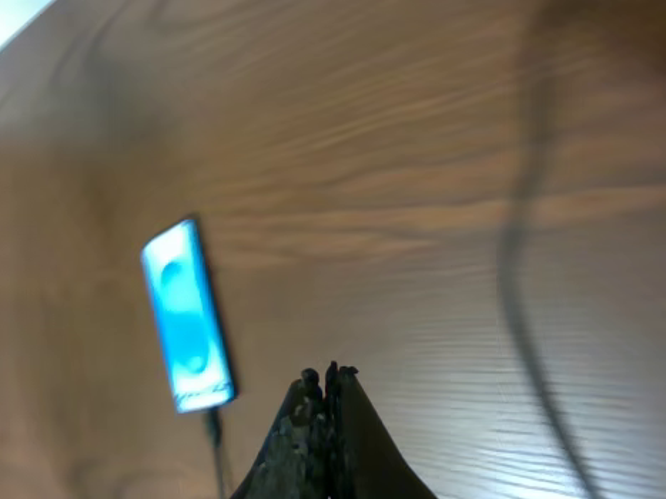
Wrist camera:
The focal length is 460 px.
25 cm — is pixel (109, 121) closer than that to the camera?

no

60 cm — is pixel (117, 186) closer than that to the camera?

yes

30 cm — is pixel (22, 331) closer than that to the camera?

no

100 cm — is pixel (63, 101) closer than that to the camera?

yes

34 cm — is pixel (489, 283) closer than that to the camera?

yes

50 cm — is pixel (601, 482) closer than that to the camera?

yes

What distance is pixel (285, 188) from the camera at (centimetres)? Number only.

34.3

